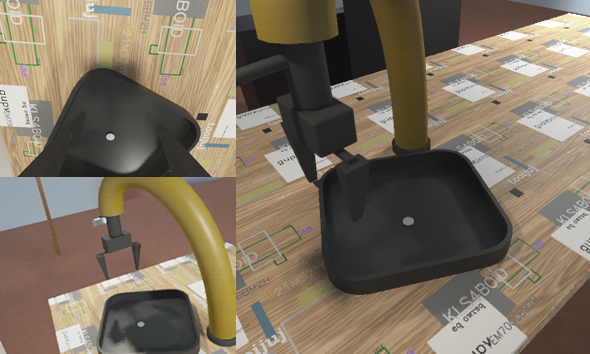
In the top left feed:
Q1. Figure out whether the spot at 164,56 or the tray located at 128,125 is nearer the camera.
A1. the spot at 164,56

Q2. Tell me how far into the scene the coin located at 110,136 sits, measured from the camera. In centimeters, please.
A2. 34.3 cm

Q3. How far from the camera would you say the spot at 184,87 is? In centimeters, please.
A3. 30.0 cm

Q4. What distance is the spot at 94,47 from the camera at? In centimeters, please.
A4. 26.7 cm

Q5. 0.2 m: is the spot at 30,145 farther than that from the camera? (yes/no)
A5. yes

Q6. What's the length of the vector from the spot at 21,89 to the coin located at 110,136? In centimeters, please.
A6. 22.0 cm

